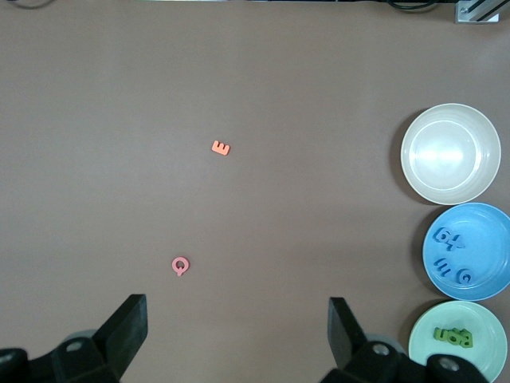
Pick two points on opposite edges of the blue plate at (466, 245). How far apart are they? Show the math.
Real size ≈ 19.6 cm
Edges: (466, 203), (466, 300)
Apparent size = 300 − 203 = 97 px
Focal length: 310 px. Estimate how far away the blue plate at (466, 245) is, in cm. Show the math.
Depth = focal length × real size / apparent size = 310 × 19.6 / 97 = 62.6 cm
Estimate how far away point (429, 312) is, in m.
0.62
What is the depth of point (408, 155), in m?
0.61
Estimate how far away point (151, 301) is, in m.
0.64
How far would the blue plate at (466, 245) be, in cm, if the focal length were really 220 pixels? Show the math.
Depth = focal length × real size / apparent size = 220 × 19.6 / 97 = 44.5 cm
